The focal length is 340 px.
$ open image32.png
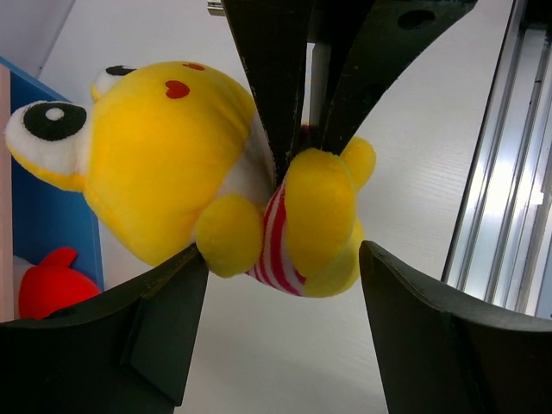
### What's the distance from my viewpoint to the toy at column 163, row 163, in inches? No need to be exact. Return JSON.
{"estimate_in": 5}

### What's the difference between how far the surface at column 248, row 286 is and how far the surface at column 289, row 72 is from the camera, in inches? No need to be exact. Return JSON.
{"estimate_in": 13}

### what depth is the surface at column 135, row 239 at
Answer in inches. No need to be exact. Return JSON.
{"estimate_in": 6}

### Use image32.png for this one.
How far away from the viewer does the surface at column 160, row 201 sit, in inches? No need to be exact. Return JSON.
{"estimate_in": 5}

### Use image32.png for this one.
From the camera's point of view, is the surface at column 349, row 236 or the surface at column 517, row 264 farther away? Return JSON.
{"estimate": "surface at column 517, row 264"}

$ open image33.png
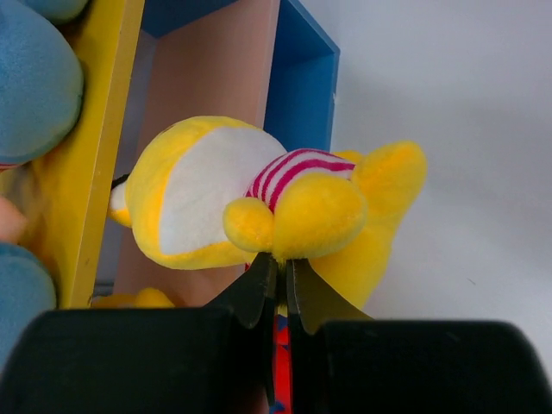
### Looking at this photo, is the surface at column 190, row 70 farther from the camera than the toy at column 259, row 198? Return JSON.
{"estimate": true}

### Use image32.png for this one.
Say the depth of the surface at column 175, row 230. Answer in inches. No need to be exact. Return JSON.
{"estimate_in": 5}

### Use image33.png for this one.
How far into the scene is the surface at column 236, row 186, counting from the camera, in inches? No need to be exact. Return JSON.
{"estimate_in": 7}

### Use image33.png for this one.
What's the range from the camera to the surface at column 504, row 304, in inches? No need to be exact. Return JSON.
{"estimate_in": 12}

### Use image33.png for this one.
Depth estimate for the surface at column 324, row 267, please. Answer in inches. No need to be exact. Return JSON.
{"estimate_in": 6}

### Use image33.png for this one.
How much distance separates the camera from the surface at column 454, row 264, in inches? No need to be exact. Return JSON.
{"estimate_in": 13}

